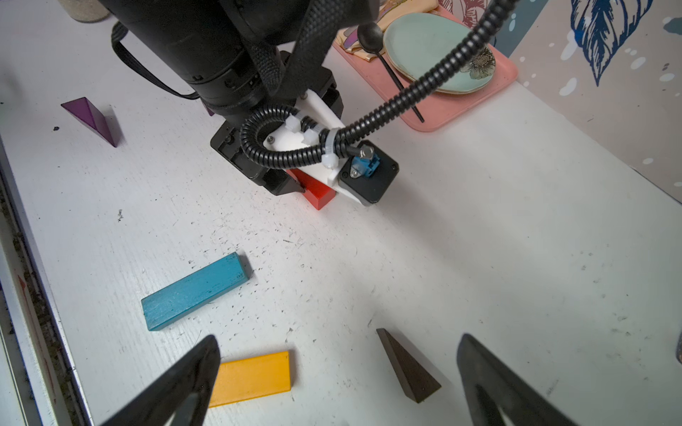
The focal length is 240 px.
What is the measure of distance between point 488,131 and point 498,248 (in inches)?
7.31

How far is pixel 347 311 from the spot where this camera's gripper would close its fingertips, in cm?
16.3

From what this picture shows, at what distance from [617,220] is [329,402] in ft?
1.454

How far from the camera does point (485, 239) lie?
30.2cm

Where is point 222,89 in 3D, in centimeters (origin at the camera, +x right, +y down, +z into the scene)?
(-6.9, -6.7, 14.2)

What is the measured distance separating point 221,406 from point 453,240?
0.944 ft

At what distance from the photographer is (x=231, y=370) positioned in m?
0.207

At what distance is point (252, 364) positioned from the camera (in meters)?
0.211

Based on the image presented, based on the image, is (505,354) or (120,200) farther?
(120,200)

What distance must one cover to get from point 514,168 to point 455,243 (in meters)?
0.163

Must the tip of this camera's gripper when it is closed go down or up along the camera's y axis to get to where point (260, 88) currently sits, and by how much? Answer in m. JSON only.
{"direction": "up", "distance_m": 0.123}

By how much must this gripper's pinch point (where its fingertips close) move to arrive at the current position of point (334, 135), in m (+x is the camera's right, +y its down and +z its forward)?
(-0.003, -0.090, 0.041)

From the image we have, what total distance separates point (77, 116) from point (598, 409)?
63.5cm

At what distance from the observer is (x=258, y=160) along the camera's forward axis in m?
0.150

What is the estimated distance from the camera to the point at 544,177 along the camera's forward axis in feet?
1.161

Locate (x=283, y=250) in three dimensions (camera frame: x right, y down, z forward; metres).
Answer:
(-0.063, 0.042, 0.270)

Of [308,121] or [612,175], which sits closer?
[308,121]

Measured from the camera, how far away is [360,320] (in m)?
0.249

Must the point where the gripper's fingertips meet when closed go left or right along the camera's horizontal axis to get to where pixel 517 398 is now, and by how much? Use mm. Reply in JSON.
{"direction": "right", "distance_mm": 48}

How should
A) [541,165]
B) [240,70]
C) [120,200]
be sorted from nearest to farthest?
[240,70] → [120,200] → [541,165]

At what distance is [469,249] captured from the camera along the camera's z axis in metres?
0.294

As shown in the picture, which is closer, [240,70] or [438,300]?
[240,70]

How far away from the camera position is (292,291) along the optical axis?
0.253 metres

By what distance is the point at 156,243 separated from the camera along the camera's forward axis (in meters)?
0.258

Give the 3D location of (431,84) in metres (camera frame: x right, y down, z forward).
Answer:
(0.043, -0.054, 0.110)

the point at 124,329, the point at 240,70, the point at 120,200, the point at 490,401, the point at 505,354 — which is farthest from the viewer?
the point at 120,200

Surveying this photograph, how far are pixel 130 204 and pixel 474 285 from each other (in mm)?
404
